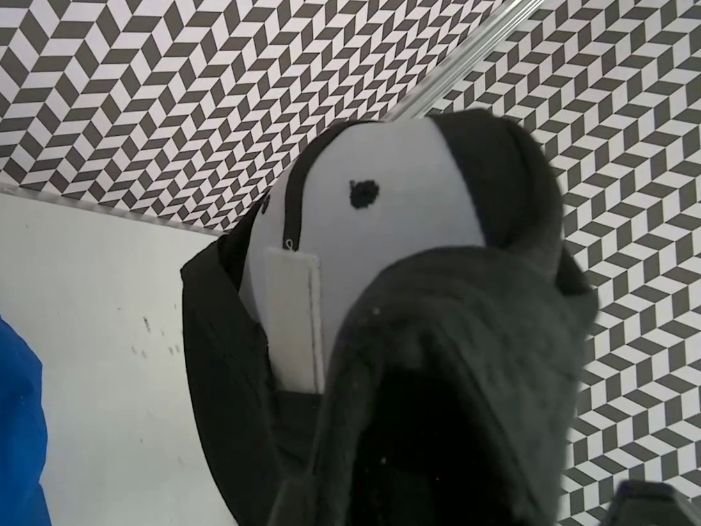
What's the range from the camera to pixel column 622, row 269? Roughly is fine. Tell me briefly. In camera coordinates, pixel column 622, row 269 has a depth of 658 millimetres.
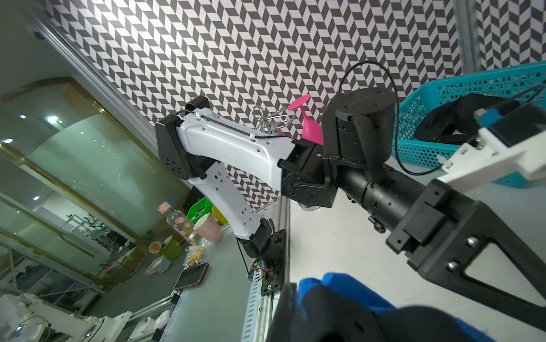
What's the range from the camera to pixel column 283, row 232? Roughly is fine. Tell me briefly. In camera coordinates, pixel column 283, row 232 has a depth of 596 millimetres.
